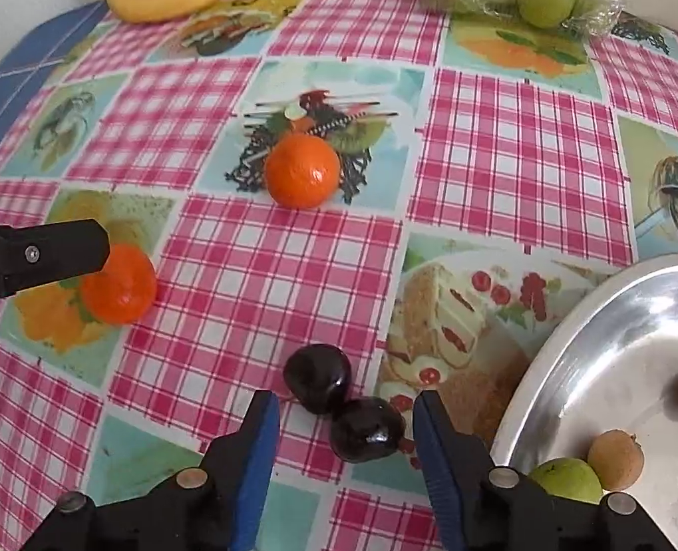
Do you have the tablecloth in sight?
Yes.
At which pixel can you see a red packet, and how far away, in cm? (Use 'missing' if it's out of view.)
missing
